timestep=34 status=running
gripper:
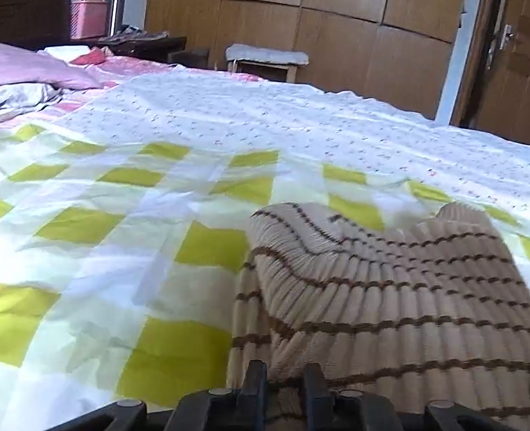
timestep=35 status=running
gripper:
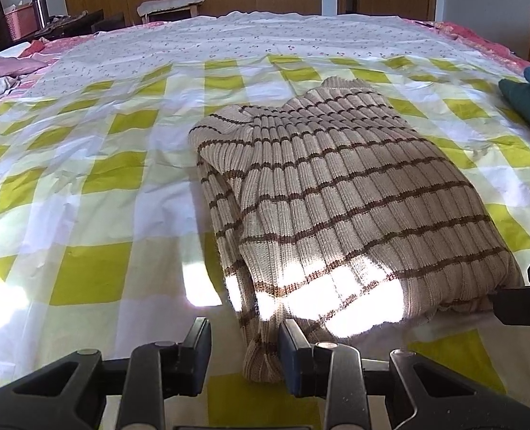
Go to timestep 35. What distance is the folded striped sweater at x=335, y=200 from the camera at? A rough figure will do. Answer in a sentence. The camera is 0.21 metres from the folded striped sweater at x=335, y=200.
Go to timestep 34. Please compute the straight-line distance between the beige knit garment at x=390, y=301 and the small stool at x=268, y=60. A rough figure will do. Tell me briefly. Roughly 1.84 metres.
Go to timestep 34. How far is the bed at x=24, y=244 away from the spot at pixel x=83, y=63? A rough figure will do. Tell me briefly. Approximately 1.04 metres.
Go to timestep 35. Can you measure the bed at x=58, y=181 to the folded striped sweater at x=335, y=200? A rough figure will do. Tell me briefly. About 0.25 metres apart.
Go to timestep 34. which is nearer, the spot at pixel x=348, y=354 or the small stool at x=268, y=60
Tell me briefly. Should be the spot at pixel x=348, y=354.
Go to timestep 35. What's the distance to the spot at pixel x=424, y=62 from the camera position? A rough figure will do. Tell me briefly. 0.61 metres, roughly.
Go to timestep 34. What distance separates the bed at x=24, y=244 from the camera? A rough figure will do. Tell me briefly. Roughly 0.27 metres.
